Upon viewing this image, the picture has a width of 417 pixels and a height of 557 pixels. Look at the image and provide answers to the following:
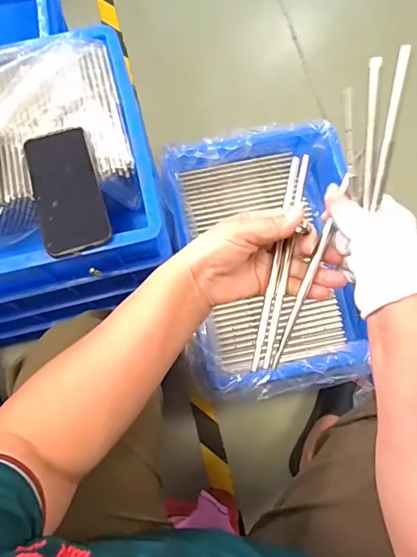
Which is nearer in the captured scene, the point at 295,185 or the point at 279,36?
the point at 295,185

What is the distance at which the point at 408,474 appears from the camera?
13.57 inches

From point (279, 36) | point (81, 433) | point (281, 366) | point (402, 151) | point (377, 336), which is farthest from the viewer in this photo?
point (279, 36)

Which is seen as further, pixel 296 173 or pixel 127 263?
pixel 127 263

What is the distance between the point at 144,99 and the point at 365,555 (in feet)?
3.190

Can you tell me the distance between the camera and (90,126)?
543mm

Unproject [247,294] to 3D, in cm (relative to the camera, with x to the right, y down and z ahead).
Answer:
(3.7, 1.5, 41.4)

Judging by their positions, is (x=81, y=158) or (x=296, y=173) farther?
(x=81, y=158)

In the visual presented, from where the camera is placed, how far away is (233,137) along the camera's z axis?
0.755 meters

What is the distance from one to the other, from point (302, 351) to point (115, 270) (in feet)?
1.085

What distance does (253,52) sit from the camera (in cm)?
104.8

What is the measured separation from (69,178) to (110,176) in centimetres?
4.8

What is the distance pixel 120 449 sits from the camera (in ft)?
1.337

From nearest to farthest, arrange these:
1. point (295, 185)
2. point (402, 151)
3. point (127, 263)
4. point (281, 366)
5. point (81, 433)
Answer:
point (81, 433) → point (295, 185) → point (127, 263) → point (281, 366) → point (402, 151)

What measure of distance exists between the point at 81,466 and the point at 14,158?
15.21 inches

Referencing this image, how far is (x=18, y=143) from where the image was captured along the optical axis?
21.56 inches

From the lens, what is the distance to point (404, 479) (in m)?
0.347

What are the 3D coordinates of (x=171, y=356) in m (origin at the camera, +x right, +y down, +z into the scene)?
(-0.032, 0.069, 0.387)

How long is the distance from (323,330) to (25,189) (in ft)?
1.595

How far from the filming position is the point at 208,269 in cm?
38.3

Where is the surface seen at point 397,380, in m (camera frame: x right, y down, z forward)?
(0.155, 0.084, 0.359)

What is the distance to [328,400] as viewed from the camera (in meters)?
0.809

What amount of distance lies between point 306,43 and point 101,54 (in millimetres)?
745
